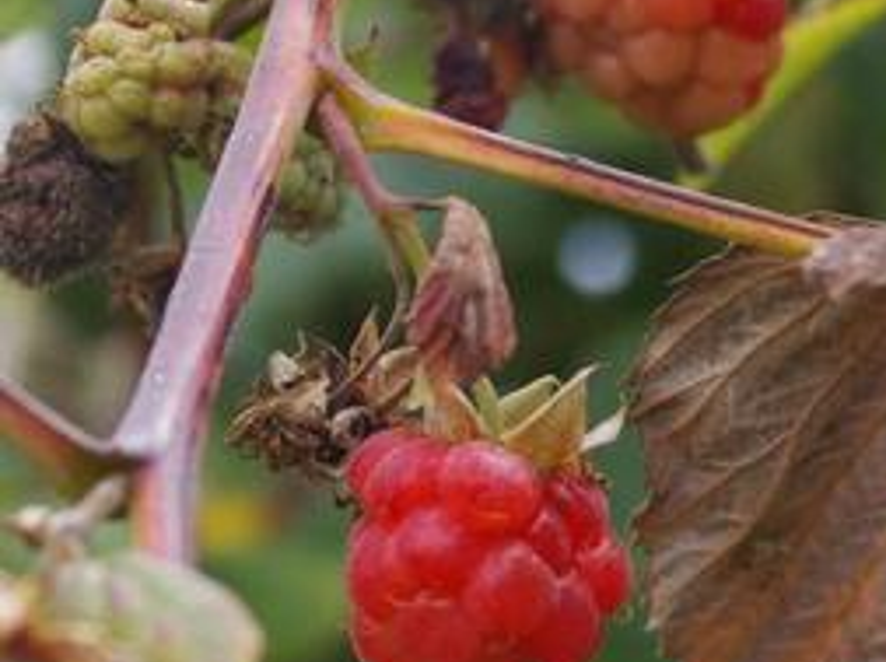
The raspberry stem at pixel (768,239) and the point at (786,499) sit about 1.9cm from each other.
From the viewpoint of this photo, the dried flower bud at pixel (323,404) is 27.1cm away.
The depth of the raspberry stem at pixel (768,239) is 26.4cm.
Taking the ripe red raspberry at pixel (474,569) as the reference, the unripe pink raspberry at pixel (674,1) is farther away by 4.4cm.
